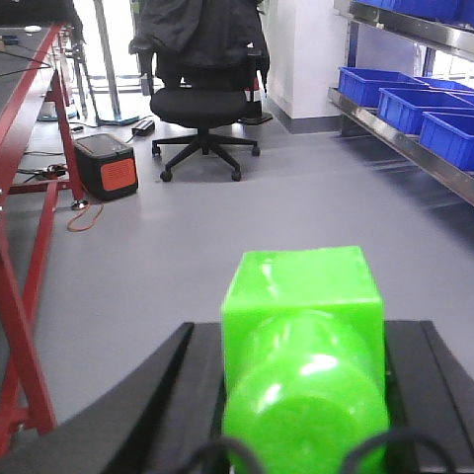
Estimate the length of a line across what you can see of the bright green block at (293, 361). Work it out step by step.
Real span ≈ 3.1 cm
Edges: (224, 365), (385, 357)
Apparent span = sqrt((385 - 224)^2 + (365 - 357)^2) = 161 px
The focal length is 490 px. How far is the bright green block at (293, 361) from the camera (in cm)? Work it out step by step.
Depth = focal length * real span / apparent span = 490 * 3.1 / 161 = 9.4 cm
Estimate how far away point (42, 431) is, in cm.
120.2
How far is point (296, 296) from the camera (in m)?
0.096
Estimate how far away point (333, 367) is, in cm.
8.2
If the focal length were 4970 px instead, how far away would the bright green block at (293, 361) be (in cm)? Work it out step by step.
Depth = focal length * real span / apparent span = 4970 * 3.1 / 161 = 95.7 cm
